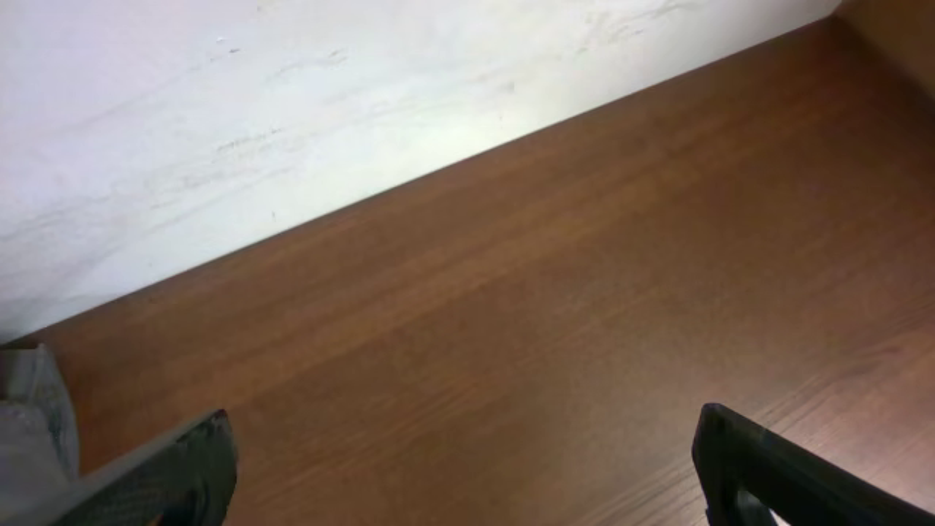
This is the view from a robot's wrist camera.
The grey garment at pixel (37, 414) left of the gripper? Answer yes or no.
yes
How far must I push the gripper forward so the fingertips line up with the grey garment at pixel (37, 414)? Round it. Write numbers in words.
nineteen centimetres
